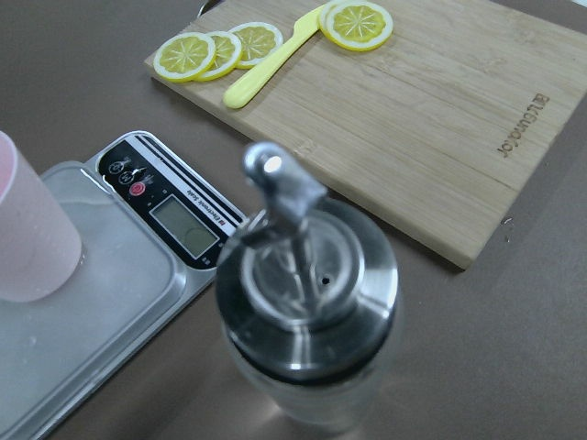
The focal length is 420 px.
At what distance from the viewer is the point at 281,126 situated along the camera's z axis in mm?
337

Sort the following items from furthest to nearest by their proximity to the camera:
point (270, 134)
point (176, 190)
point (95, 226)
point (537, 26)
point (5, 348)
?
point (537, 26) → point (270, 134) → point (176, 190) → point (95, 226) → point (5, 348)

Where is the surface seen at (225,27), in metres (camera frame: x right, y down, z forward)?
(-0.066, -0.180, 0.400)

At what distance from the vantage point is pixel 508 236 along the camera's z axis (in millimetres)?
291

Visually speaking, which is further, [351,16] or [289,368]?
[351,16]

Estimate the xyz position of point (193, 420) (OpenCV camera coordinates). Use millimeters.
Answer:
(-60, 121, 253)

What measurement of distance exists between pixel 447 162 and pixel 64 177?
276 mm

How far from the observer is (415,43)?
367 millimetres

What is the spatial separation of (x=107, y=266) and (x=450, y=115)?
0.27 m

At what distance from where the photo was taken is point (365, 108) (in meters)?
0.34

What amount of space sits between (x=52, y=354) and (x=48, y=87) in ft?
0.93

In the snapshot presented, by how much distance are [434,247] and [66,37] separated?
1.401 feet

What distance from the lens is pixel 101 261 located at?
269 mm

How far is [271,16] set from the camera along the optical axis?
1.320ft

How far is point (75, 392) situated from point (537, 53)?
41.6 cm

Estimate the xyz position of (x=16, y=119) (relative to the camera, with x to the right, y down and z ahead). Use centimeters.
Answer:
(-25.8, -9.2, 39.2)

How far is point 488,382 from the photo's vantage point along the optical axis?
0.25 meters

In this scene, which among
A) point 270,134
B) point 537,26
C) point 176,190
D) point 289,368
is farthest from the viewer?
point 537,26

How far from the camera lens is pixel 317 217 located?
0.12 m

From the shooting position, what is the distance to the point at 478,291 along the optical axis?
275 millimetres

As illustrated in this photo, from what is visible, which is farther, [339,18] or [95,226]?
[339,18]

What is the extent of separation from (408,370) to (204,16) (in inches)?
14.28

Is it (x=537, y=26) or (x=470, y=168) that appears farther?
(x=537, y=26)
